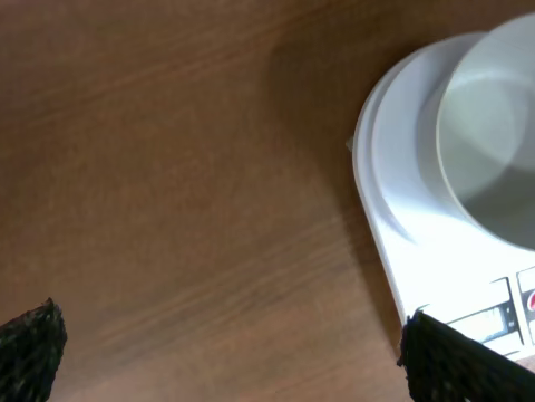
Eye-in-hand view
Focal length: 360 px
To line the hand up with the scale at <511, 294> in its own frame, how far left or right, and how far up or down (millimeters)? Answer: Go 184 mm right and 91 mm down.
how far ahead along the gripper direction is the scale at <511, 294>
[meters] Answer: 0.121 m.
